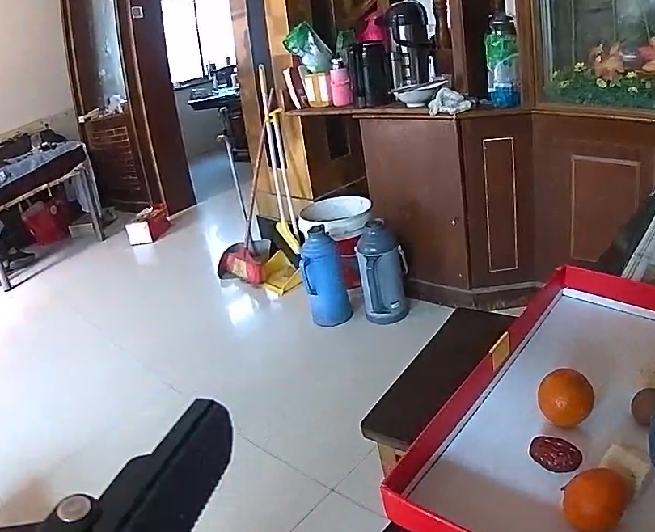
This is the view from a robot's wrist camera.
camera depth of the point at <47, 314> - 2.34 m
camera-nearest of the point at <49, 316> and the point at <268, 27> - the point at <268, 27>
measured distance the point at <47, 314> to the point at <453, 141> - 2.18 m
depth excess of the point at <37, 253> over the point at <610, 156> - 2.04 m
